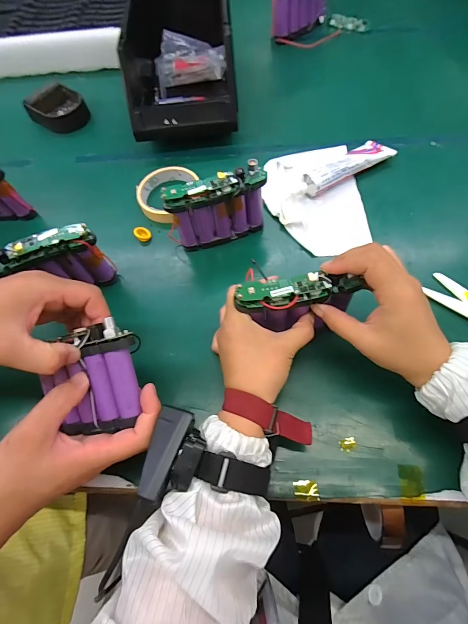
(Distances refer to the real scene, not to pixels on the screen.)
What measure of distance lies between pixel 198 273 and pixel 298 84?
1.473 feet

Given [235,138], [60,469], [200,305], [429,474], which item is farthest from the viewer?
[235,138]

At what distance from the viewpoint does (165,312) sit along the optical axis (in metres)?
0.401

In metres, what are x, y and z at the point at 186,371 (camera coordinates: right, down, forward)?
(-0.052, 0.066, 0.369)

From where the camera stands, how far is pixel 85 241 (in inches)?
13.81

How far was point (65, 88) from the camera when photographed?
1.912 feet

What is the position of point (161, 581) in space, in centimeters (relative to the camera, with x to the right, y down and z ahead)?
(-4.8, 17.9, 22.1)

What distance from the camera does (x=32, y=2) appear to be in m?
0.685

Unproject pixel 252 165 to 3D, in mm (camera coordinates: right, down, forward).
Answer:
(20, -158, 358)

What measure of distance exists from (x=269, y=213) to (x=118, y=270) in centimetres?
21.2

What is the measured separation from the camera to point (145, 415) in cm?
28.2

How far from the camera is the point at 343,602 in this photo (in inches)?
13.83

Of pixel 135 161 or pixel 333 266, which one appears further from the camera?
pixel 135 161

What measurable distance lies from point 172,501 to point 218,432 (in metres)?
0.059

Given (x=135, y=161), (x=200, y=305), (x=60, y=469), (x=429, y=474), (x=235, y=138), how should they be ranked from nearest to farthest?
(x=60, y=469)
(x=429, y=474)
(x=200, y=305)
(x=135, y=161)
(x=235, y=138)

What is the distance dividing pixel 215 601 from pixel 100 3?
0.941 m

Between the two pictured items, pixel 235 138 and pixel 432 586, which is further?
pixel 235 138

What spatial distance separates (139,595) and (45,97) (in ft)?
2.328

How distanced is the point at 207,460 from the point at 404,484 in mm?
179

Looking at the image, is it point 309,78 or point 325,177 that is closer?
point 325,177

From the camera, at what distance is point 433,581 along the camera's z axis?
1.357ft

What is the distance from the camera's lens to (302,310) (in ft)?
1.039

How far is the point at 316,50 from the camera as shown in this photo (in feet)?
2.072
